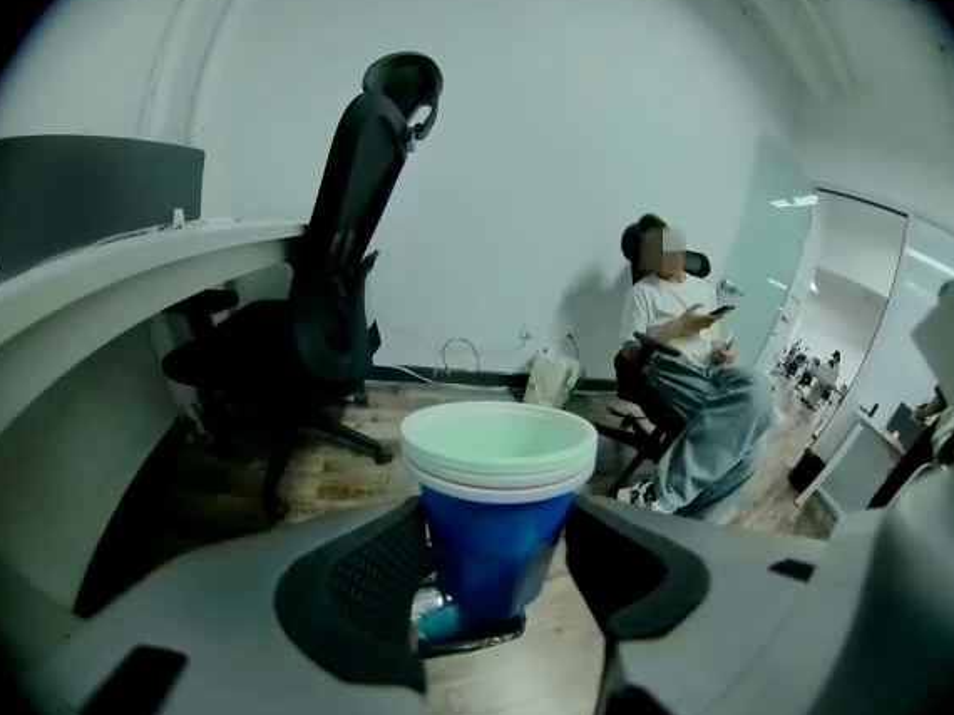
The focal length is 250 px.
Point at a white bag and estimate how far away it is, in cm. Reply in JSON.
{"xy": [556, 375], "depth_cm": 118.4}
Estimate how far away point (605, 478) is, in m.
1.039
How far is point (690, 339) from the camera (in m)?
0.852
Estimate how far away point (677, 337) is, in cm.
86.3
